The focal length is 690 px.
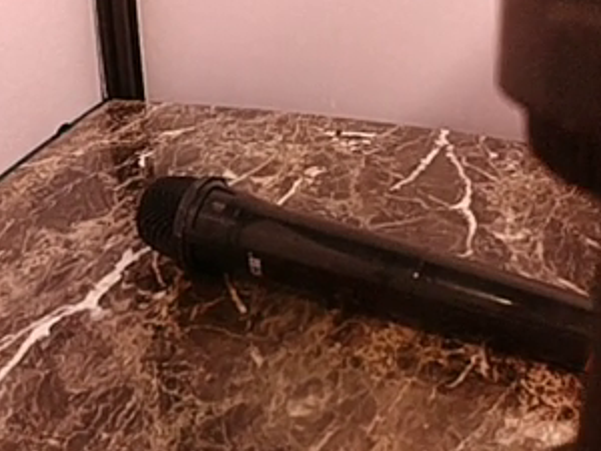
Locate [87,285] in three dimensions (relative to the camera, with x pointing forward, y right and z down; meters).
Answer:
(0.351, -0.113, 0.030)

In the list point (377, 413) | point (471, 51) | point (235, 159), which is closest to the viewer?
point (377, 413)

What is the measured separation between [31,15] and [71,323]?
0.324 meters

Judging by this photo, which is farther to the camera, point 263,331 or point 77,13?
point 77,13

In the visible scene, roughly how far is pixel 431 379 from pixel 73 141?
0.360 metres

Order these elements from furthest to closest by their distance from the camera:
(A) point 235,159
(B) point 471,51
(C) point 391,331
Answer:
(B) point 471,51 > (A) point 235,159 > (C) point 391,331

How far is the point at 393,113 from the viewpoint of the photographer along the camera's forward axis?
0.619m

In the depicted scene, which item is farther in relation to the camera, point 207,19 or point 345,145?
point 207,19

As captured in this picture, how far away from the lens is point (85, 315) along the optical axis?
0.327 meters

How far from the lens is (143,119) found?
1.833 feet

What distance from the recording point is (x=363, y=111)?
24.70 inches

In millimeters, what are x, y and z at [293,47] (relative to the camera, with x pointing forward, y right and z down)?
(618, -6, -163)

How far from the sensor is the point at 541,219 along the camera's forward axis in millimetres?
411

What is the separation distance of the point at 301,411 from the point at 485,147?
0.306 metres

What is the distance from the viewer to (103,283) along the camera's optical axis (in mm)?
353

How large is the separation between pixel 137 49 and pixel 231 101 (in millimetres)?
107

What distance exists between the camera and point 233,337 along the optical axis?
1.029 ft

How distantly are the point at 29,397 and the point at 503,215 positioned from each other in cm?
29.2

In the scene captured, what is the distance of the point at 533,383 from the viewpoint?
0.284 meters

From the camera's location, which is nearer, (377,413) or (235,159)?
(377,413)

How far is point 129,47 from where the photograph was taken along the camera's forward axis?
63.9 cm

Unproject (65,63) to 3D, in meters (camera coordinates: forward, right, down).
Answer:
(0.585, -0.209, -0.150)

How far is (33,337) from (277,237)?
129 millimetres
